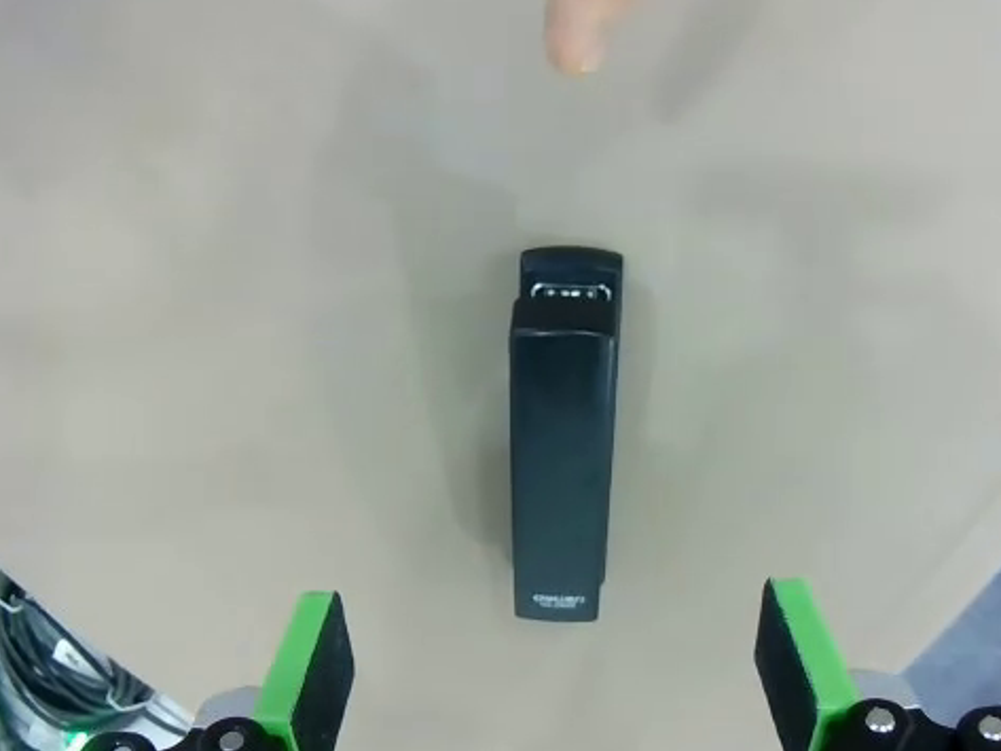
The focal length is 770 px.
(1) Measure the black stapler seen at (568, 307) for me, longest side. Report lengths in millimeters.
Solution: 119 millimeters
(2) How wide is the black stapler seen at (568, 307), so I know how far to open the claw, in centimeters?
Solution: 2.7 centimeters
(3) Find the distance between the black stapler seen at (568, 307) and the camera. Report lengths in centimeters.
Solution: 19.9 centimeters
